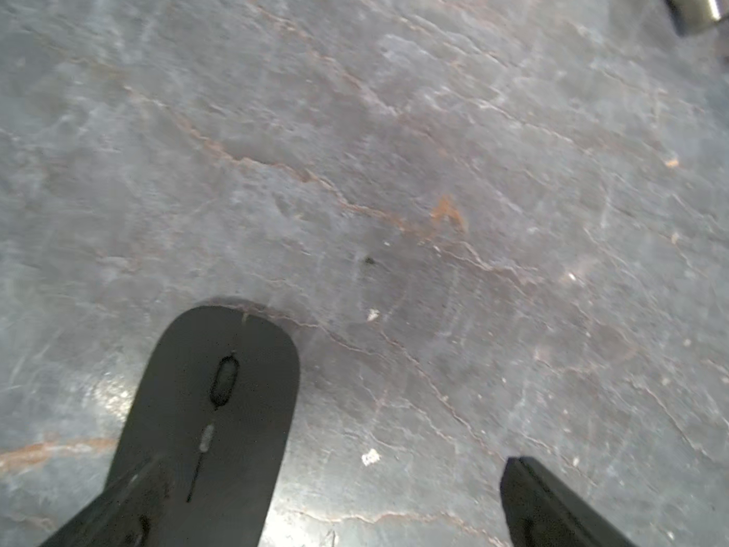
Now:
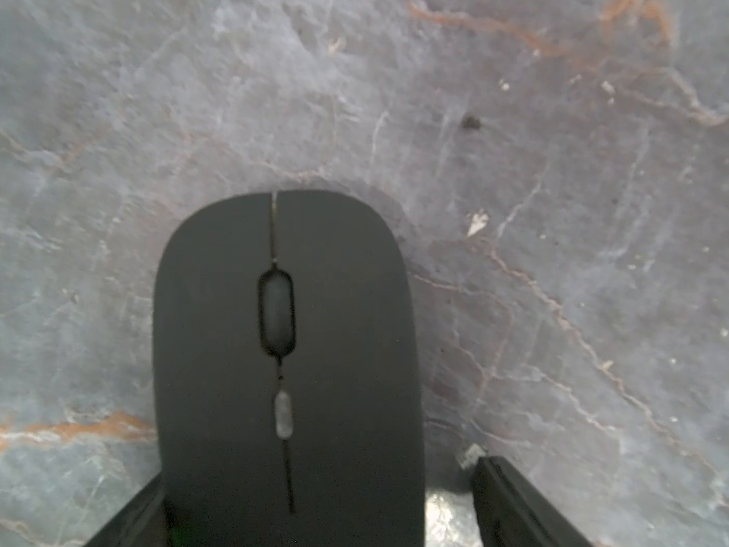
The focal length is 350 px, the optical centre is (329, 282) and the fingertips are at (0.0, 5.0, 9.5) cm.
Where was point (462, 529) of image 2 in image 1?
[363, 507]
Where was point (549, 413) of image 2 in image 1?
[415, 428]
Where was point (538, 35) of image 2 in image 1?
[402, 220]
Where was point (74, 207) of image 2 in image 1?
[131, 292]
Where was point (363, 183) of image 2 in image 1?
[311, 288]
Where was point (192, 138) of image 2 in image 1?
[212, 257]
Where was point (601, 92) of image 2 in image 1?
[434, 251]
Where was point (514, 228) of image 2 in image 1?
[392, 318]
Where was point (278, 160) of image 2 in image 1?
[263, 273]
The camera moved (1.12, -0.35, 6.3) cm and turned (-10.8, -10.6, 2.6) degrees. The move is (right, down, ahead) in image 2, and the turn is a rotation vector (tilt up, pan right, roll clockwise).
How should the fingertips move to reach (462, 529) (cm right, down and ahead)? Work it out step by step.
Same point in image 1: (363, 507)
Lens distortion: small
Corrected for the turn = (363, 507) rotated by (10.8, 10.6, -2.6) degrees = (432, 426)
Shift in y = 426 - 529 = -103 px
Pixels from centre = 426 - 282 = 144 px
Depth = (focal length * move down - pixels from centre * move ahead) / shift = (350 * (-0.35) - 144 * 6.3) / (-103) = (-122.5 - 907.2) / (-103) = -1029.7 / (-103) = 10.0 cm
Right of the camera ~ 3.8 cm
Down from the camera ~ 6.6 cm
From the fingertips = (right, down, depth) - fingertips = (3.8, 6.6, 10.0) - (0.0, 5.0, 9.5) = (3.8, 1.6, 0.5) cm
Between the fingers? maybe
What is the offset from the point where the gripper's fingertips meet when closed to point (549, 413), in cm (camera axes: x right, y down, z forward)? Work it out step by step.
Same point in image 1: (415, 428)
Lens distortion: small
Corrected for the turn = (415, 428) rotated by (10.8, 10.6, -2.6) degrees = (486, 357)
Shift in x = 486 - 549 = -63 px
Pixels from centre = 486 - 329 = 157 px
Depth = (focal length * move right - pixels from centre * move ahead) / shift = (350 * 1.12 - 157 * 6.3) / (-63) = (392 - 989.1) / (-63) = -597.1 / (-63) = 9.5 cm
Right of the camera ~ 6.0 cm
Down from the camera ~ 3.3 cm
From the fingertips = (right, down, depth) - fingertips = (6.0, 3.3, 9.5) - (0.0, 5.0, 9.5) = (6.0, -1.7, 0.0) cm
Between the fingers? no
